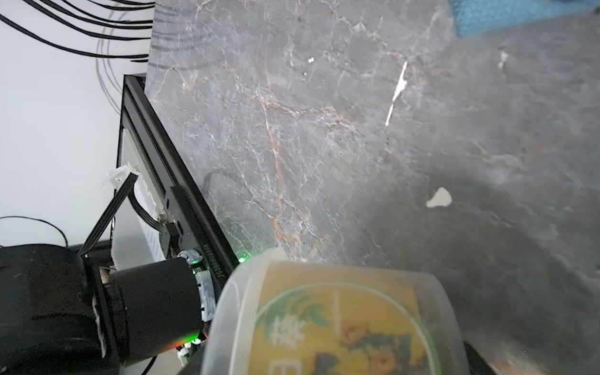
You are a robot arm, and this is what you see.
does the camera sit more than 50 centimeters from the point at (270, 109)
No

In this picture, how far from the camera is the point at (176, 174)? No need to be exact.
34 centimeters

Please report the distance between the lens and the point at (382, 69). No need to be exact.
14 centimeters

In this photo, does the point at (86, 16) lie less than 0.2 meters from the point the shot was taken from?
No

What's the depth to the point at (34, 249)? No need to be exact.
22 centimeters

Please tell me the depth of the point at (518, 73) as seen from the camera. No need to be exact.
9 centimeters

